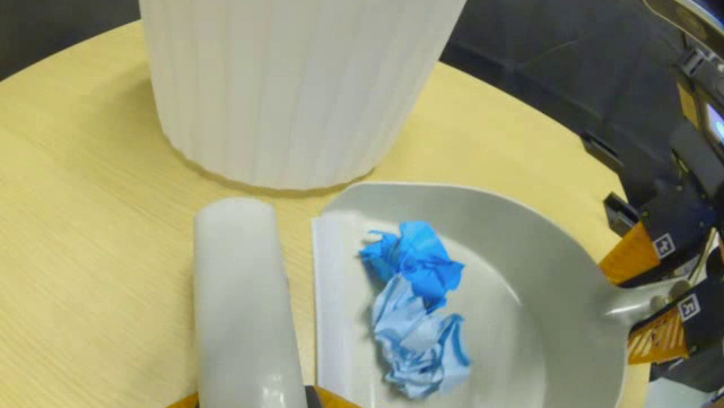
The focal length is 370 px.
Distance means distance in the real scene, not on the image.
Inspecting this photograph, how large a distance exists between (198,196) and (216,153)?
31 mm

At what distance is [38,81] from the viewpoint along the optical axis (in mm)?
227

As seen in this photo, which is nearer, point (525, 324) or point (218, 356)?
point (218, 356)

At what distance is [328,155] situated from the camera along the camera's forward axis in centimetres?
20.3

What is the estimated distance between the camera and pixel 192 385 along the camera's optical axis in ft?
0.41

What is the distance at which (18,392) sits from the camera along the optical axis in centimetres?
8.2

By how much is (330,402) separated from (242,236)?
0.08 metres

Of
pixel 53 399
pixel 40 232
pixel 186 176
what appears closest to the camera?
pixel 53 399

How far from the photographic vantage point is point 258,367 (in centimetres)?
9.7

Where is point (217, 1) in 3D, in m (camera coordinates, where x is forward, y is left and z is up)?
(0.118, 0.050, 0.096)

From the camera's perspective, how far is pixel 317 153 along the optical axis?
199 millimetres

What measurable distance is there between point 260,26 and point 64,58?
31.9 centimetres

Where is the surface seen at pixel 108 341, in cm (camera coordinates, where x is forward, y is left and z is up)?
(12.0, 10.9, -7.0)

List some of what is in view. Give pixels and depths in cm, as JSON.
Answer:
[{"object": "ribbed white garbage bin", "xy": [298, 27], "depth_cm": 13.3}, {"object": "glossy dustpan", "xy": [537, 331], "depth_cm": 20.6}, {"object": "smooth grey broom", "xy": [243, 321], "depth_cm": 10.6}]

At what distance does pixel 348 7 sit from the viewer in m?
0.13

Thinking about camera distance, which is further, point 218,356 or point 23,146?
point 23,146

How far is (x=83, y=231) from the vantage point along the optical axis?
0.496 feet

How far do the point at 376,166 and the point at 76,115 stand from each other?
238 millimetres
